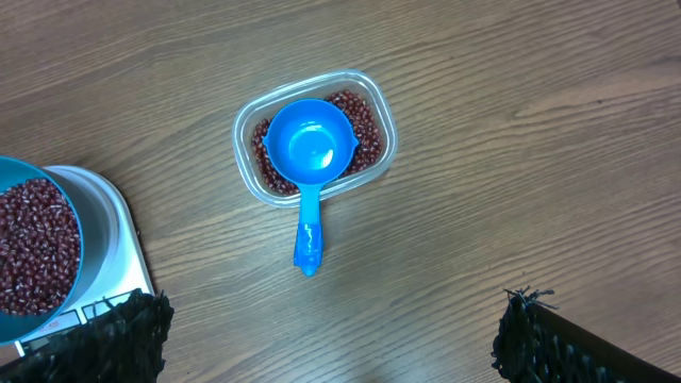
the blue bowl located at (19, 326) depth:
12.6 inches
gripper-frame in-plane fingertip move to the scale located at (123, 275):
Left 9.4 inches; down 6.8 inches
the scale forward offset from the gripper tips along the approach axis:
9.1 inches
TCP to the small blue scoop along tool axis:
11.7 inches
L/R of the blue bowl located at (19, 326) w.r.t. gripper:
Left
